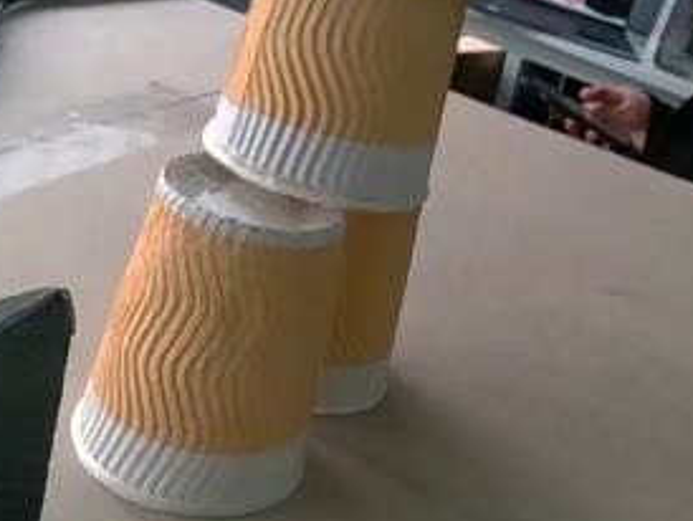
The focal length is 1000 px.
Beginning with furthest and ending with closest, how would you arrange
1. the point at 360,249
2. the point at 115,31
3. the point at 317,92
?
the point at 115,31 → the point at 360,249 → the point at 317,92

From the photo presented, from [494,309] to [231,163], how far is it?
217 millimetres

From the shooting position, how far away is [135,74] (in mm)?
632

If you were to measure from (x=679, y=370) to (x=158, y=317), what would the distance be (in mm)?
278

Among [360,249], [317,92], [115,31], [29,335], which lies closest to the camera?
[29,335]

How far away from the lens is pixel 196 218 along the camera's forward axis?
26.8 cm

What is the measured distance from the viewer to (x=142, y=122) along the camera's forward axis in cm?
56.0

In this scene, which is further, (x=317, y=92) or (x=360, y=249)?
(x=360, y=249)

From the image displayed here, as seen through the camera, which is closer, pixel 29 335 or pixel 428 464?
pixel 29 335

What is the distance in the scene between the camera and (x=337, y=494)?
0.31 meters

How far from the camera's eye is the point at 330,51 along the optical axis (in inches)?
10.87

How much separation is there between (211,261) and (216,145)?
0.04 metres

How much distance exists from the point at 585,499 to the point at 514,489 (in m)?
0.03

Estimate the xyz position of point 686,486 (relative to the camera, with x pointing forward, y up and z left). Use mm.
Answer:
(378, -85, -128)

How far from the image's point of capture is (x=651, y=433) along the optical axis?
0.41m

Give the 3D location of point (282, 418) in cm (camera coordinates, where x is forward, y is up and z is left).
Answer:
(28.9, -4.6, 1.9)

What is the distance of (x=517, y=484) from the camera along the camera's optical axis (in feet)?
1.14

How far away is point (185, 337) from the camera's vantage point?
0.897ft

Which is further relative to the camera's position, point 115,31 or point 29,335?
point 115,31

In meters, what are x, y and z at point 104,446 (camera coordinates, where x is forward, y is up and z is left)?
(0.286, -0.053, 0.070)

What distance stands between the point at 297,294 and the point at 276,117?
5.0 centimetres

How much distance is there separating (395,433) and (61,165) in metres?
0.22

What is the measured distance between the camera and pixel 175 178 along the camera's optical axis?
0.932ft
